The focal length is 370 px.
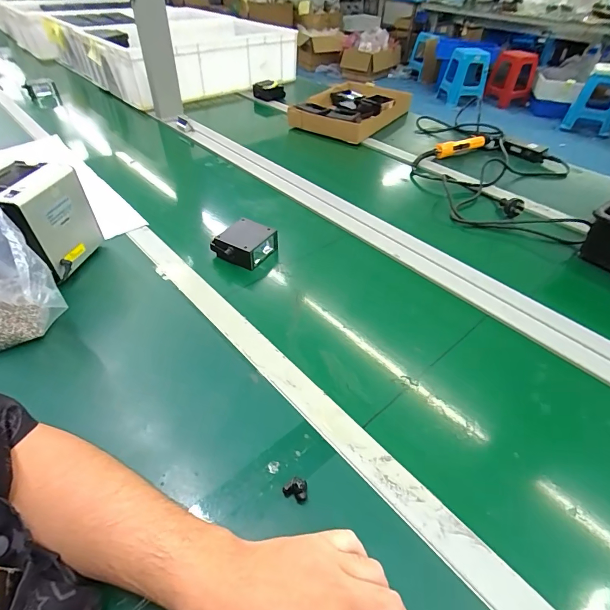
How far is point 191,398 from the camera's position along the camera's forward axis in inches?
18.47

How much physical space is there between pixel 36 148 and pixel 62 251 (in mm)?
665

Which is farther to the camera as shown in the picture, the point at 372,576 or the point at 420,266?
the point at 420,266

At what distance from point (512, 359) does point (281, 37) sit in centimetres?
148.5

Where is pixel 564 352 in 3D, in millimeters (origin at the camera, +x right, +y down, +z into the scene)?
(373, 68, 527)

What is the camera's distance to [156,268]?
24.80 inches

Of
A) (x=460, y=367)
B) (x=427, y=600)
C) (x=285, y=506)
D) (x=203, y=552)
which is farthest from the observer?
(x=460, y=367)

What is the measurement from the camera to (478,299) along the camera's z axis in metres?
0.601

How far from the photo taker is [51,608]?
25.6 cm

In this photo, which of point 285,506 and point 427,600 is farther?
point 285,506

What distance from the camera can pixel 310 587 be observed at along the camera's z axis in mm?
260

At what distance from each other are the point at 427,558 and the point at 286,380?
0.775ft

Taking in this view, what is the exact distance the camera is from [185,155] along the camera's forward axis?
46.75 inches

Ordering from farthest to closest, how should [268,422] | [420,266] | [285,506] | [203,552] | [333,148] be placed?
[333,148], [420,266], [268,422], [285,506], [203,552]

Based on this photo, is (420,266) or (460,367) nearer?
(460,367)

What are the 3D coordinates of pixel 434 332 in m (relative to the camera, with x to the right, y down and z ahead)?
(0.193, 0.042, 0.548)

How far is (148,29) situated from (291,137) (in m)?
0.500

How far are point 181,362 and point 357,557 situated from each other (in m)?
0.323

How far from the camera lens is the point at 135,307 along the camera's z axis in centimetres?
56.4

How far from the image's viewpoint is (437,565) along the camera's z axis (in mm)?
336

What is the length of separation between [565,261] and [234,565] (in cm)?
81.4

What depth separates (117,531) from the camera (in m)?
0.277

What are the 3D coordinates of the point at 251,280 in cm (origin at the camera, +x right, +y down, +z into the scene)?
(-9.3, -4.3, 63.6)
